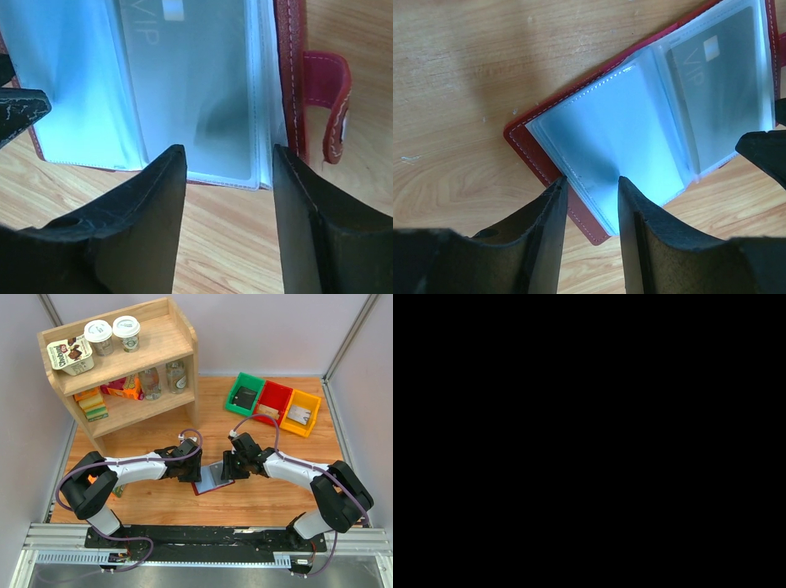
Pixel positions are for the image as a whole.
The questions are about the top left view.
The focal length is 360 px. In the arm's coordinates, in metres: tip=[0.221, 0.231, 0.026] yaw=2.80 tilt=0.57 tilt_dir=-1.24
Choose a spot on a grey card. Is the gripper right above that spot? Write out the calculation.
Grey card: at (191, 61)
Going straight down, the gripper lands at: (218, 148)
Error right in the image ≈ -0.011 m
Error up in the image ≈ 0.036 m
Image right, in the arm's axes = (cos(yaw), sin(yaw)) = (cos(2.80), sin(2.80)) = (-0.942, 0.335)
Image up, in the arm's axes = (-sin(yaw), cos(yaw)) = (-0.335, -0.942)
Move = error right × image right + error up × image up = -0.011 × (-0.942, 0.335) + 0.036 × (-0.335, -0.942) = (-0.002, -0.038) m
New position = tip + move = (0.221, 0.231) + (-0.002, -0.038) = (0.219, 0.193) m
Distance to move = √((-0.002)² + (-0.038)²) = 0.038 m
Lined up (within 0.02 m)? 0.038 ≥ 0.02, so no
